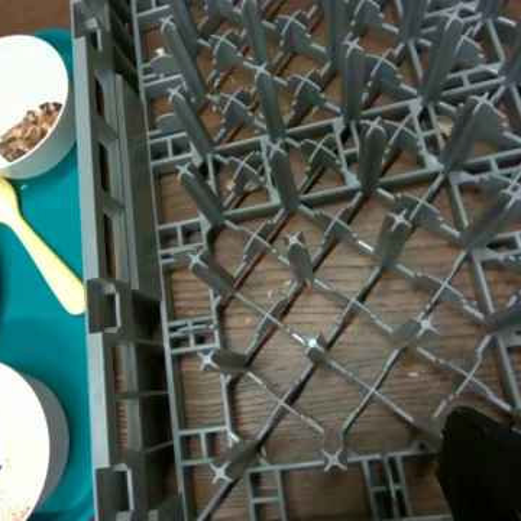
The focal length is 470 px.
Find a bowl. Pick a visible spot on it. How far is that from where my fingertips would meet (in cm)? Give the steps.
Where the fingertips would meet: pixel (214, 430), depth ≈ 9.5 cm
Bowl: pixel (9, 77), depth ≈ 40.0 cm
Ahead = object depth - fingertip depth = 40.0 - 9.5 = 30.5 cm
Right of the fingertips ≈ -17.7 cm
Down from the fingertips ≈ -19.0 cm
Straight-line distance = √(ahead² + right² + down²) = √(30.5² + (-17.7)² + (-19.0)²) = 40.1 cm
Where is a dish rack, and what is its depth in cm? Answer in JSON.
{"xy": [272, 288], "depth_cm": 33.0}
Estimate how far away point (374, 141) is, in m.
0.25
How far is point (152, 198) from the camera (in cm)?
35.1
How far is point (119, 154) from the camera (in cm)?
31.5
